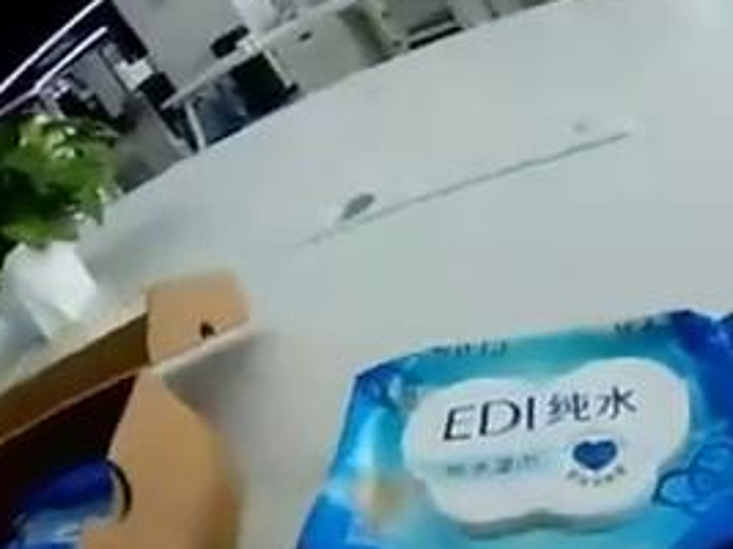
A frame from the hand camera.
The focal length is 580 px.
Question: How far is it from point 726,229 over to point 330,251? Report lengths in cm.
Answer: 30.4 centimetres.

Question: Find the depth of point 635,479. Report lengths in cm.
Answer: 16.1 centimetres.

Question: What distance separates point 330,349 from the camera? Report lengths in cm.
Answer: 36.2 centimetres.

